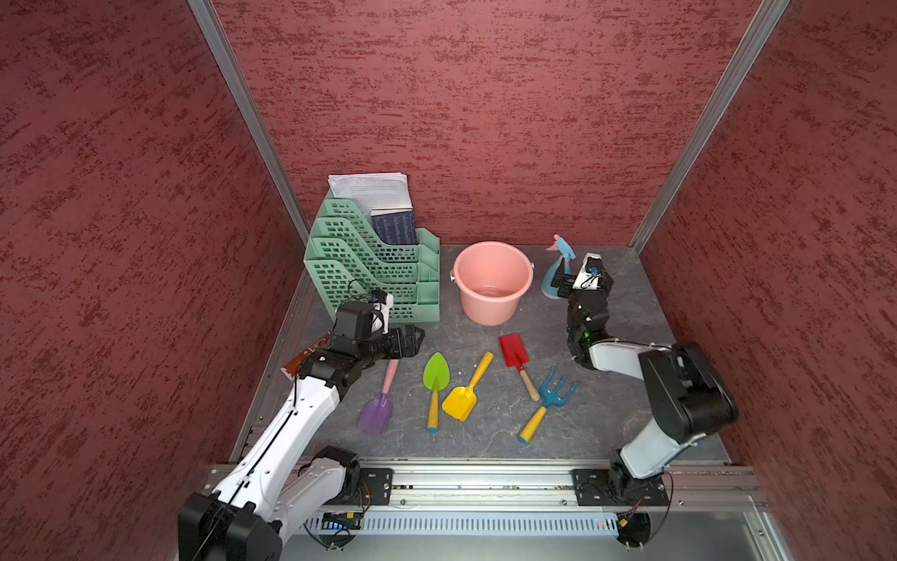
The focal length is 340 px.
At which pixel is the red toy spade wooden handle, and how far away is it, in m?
(516, 355), 0.962 m
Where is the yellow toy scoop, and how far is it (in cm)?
(459, 403), 86.9 cm
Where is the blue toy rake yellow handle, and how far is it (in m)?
(550, 399), 0.894 m
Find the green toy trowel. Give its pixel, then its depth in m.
(436, 370), 0.927 m
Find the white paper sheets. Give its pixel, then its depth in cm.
(382, 191), 103.0 cm
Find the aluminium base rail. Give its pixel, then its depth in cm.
(448, 487), 77.1 cm
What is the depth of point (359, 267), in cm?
94.6
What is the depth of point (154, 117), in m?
0.619
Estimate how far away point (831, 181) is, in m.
0.616
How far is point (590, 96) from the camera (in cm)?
85.6
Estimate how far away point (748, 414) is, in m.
0.788
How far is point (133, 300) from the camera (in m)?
0.582
